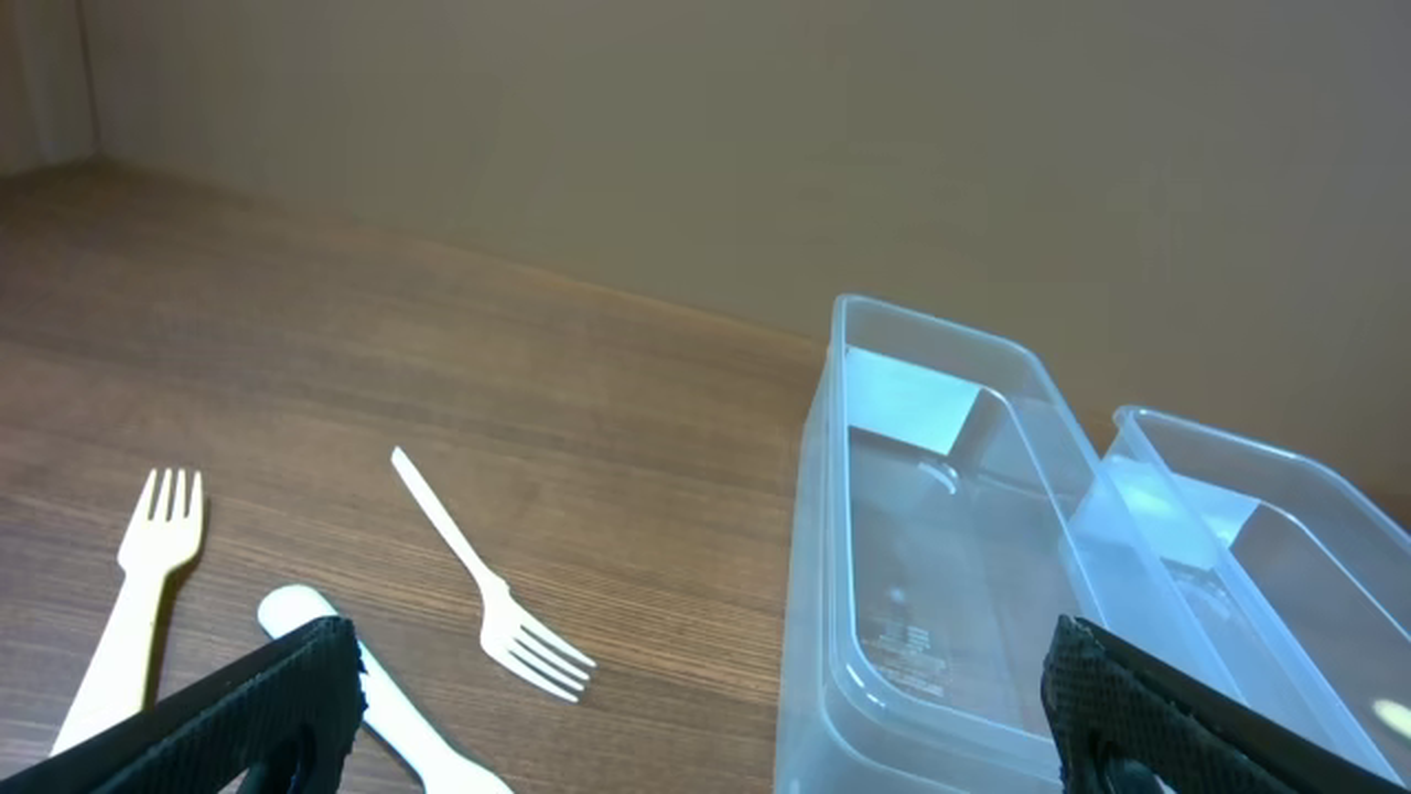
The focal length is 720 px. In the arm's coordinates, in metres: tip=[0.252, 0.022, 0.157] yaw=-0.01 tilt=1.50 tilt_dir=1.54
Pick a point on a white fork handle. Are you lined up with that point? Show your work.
White fork handle: pixel (111, 698)
Where the gripper would land if lowered vertically: below the image
Error right in the image ≈ -0.157 m
Error up in the image ≈ 0.083 m
Image right, in the arm's axes = (cos(yaw), sin(yaw)) = (cos(-0.01), sin(-0.01)) = (1.000, -0.010)
Image up, in the arm's axes = (-sin(yaw), cos(yaw)) = (0.010, 1.000)
Move = error right × image right + error up × image up = -0.157 × (1.000, -0.010) + 0.083 × (0.010, 1.000) = (-0.156, 0.085) m
Target = tip + move = (0.252, 0.022) + (-0.156, 0.085) = (0.096, 0.107) m
Length of the move = √((-0.156)² + 0.085²) = 0.178 m
Lined up (within 0.02 m)? 0.178 ≥ 0.02, so no
